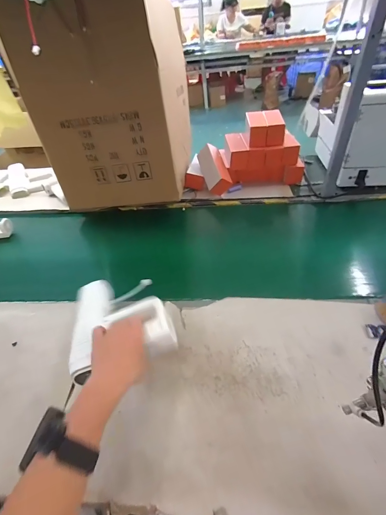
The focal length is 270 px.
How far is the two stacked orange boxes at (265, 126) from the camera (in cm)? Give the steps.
Opposite edges: (246, 128), (285, 128)
Real size ≈ 13.5 cm
Size in the image = 285 - 246 = 39 px
Depth = focal length × real size / size in the image = 270 × 13.5 / 39 = 93.5 cm
